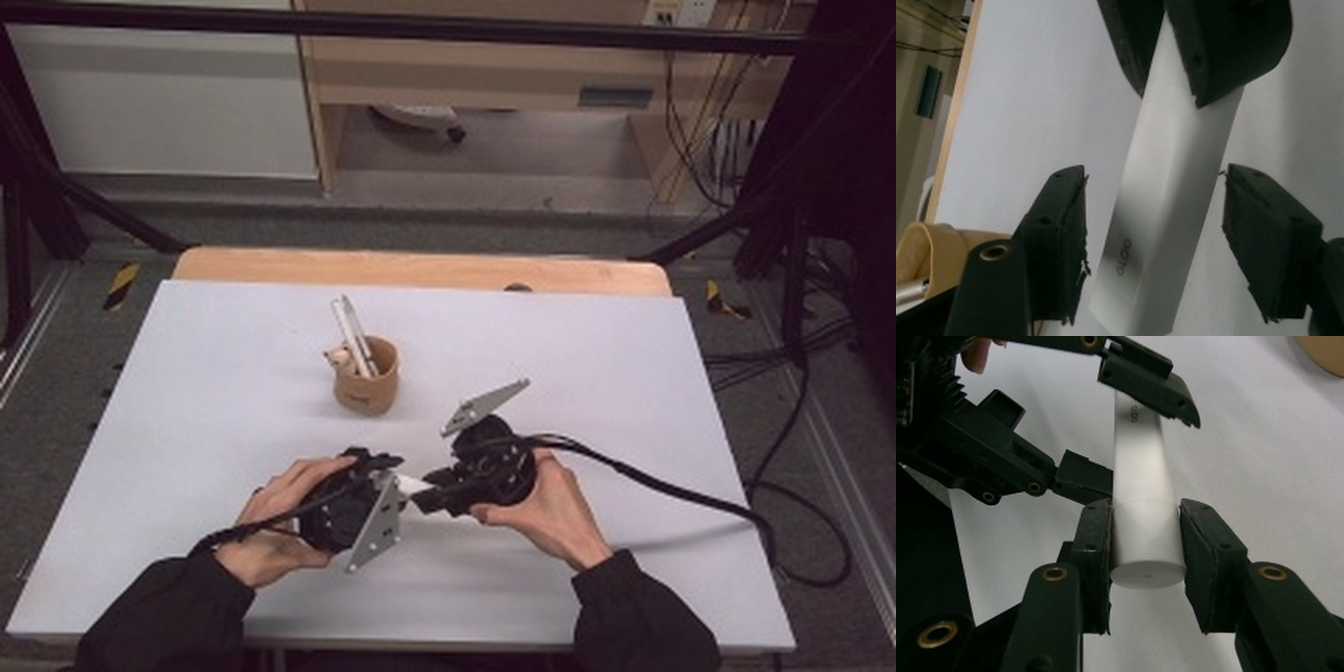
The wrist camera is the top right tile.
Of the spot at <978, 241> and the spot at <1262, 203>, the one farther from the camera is the spot at <978, 241>.
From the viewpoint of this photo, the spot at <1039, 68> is 31cm away.
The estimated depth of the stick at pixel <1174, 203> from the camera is 8cm.
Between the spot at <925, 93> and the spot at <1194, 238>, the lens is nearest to the spot at <1194, 238>.
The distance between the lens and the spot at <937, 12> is 128cm.
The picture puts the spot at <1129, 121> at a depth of 21cm.
